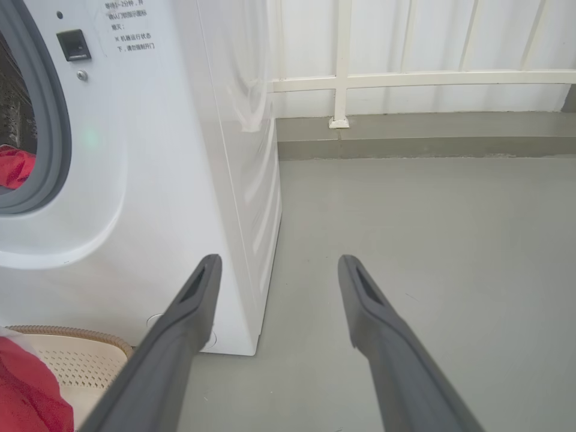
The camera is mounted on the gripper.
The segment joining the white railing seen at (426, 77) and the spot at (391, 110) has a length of 18 centimetres.
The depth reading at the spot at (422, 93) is 120 centimetres.
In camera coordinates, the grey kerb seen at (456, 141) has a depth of 103 centimetres.
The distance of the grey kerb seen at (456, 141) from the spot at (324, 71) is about 52 centimetres.
